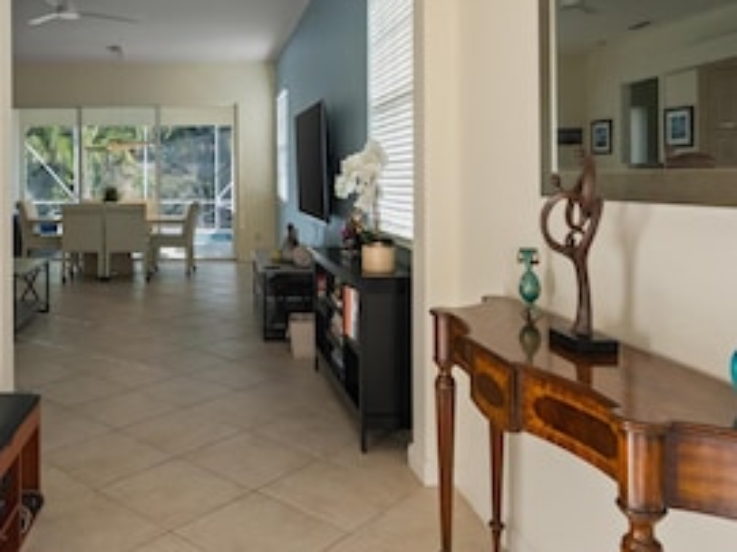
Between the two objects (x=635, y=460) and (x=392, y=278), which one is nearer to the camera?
(x=635, y=460)

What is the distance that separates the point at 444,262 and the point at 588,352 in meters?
1.22

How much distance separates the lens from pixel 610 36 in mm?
1753

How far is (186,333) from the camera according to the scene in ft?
17.1

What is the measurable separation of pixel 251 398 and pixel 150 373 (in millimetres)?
825

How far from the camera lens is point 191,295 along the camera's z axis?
6.84 m

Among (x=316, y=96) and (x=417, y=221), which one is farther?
(x=316, y=96)

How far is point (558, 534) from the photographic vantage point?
87.4 inches

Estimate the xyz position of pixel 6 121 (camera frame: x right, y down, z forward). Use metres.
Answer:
(-1.61, -0.68, 2.36)

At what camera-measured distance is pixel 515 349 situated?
1.76 metres

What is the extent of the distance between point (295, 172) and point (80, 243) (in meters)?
2.95

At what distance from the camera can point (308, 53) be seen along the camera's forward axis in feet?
20.7

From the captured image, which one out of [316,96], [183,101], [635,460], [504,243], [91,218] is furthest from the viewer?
[183,101]

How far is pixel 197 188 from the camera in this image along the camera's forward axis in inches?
373

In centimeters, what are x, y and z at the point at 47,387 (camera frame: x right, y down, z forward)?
(-208, 73, 370)

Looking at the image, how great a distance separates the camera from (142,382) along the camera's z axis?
395cm

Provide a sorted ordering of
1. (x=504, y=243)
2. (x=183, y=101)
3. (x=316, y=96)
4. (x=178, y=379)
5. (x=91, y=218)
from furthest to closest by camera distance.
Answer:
(x=183, y=101) > (x=91, y=218) > (x=316, y=96) > (x=178, y=379) > (x=504, y=243)

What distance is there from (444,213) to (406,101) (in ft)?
3.38

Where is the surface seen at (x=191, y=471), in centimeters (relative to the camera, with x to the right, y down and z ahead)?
(-84, 86, 283)

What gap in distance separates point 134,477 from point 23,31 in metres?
5.86

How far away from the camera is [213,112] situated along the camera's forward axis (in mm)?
9115

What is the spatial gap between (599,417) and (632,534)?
0.65 feet

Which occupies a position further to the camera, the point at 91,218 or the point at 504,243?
the point at 91,218
